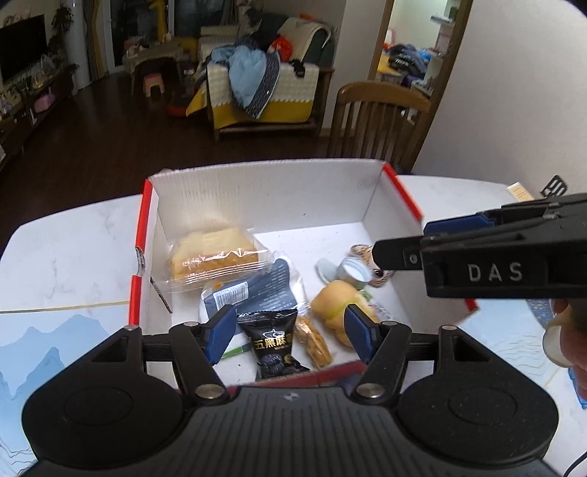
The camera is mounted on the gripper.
Query: Please report the distance between the lens and the spot at pixel [152, 328]. (Unit: mm) No need to be exact.
Result: Approx. 191 millimeters.
Query: Please verify whether the lens is less than 3000 millimeters from the spot at pixel [63, 175]. (yes/no)
Result: Yes.
Query: Depth reading at the spot at pixel [369, 473]? (Unit: mm) No need to be exact.
Result: Approx. 33 millimeters.
Query: Please give distance of the spot at pixel [460, 43] from the spot at pixel [310, 10]. (Unit: mm) No need to be exact.
Result: Approx. 1523 millimeters.
Query: How far away does the spot at pixel [310, 10] sit from the point where this was shot? (Unit: mm) No need to be exact.
Result: Approx. 1601 millimeters.
Query: Depth of the spot at pixel [332, 133] from the viewer? (Unit: mm) No need to be exact.
Result: Approx. 899 millimeters.
